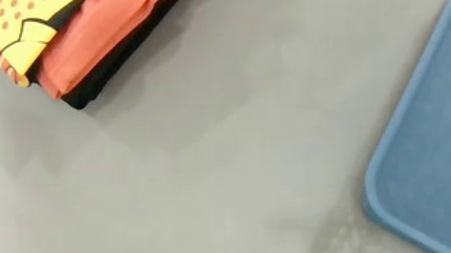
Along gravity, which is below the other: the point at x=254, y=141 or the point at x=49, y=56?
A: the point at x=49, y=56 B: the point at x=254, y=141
B
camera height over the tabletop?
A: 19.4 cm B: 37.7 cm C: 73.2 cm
B
